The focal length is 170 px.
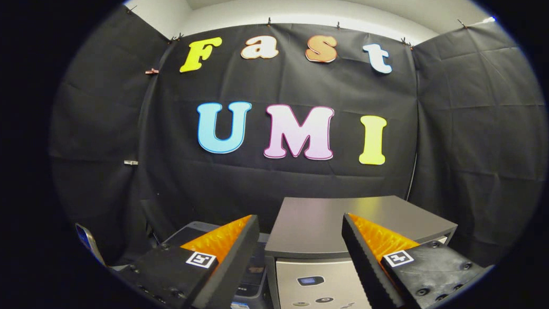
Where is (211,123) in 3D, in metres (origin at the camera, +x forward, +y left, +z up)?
(0.938, 0.365, 0.196)

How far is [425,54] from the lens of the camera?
0.611m

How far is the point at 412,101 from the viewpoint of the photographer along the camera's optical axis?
2.599ft

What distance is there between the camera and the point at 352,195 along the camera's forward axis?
0.871 m

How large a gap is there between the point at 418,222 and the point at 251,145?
835 millimetres

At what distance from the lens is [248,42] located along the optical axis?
92.0 cm

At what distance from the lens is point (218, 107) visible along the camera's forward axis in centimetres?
93.6

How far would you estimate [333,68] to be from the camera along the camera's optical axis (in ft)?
2.885

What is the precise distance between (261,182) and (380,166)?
0.687 m

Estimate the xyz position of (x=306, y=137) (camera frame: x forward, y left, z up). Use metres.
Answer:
(0.902, -0.168, 0.103)

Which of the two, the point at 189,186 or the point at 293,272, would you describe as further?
the point at 189,186

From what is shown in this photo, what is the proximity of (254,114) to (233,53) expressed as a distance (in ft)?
1.741

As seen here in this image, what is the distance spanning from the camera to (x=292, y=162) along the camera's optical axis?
906 mm

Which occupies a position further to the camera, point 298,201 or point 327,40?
point 327,40

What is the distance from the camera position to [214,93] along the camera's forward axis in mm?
939

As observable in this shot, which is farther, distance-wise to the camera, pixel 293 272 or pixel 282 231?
pixel 282 231

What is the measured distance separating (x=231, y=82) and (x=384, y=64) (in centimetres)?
98.1

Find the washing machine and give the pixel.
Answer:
[324, 283]
